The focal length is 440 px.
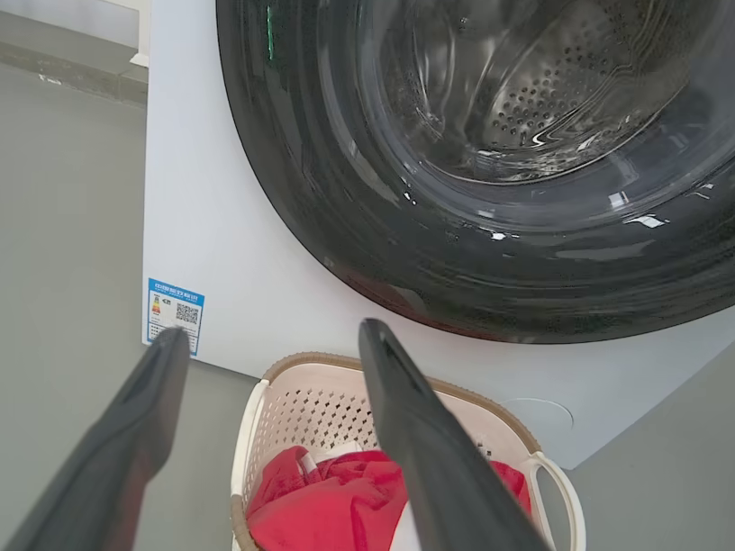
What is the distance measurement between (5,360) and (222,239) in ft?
0.871

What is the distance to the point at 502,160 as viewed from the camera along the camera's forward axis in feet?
1.227

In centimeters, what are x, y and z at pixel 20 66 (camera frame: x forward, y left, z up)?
(82.2, 76.8, 47.0)

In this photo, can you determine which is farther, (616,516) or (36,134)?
(36,134)

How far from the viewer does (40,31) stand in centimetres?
87.9

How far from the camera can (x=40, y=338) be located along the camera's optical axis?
0.424m

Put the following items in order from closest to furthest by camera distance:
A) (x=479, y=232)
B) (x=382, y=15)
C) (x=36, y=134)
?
(x=382, y=15), (x=479, y=232), (x=36, y=134)

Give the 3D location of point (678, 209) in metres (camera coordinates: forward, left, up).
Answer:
(0.353, -0.222, 0.048)

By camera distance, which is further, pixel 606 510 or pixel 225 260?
pixel 606 510

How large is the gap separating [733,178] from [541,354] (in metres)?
0.213

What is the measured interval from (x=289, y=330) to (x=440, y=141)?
23.7 cm

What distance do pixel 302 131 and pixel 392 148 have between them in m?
0.077

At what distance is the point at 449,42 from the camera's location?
324 millimetres

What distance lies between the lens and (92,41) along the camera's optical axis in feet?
3.053

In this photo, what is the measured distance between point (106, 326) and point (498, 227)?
43.1 cm

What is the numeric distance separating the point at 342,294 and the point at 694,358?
33.4 centimetres

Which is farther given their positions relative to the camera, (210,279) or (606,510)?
(606,510)

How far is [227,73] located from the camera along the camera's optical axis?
11.15 inches

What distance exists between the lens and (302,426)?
0.459m

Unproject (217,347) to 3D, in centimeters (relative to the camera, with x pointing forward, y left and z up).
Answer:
(47.3, 16.7, -8.1)

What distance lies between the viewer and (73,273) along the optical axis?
0.504 meters

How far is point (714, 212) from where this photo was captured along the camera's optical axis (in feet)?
1.136

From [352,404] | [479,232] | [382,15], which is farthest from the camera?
[352,404]
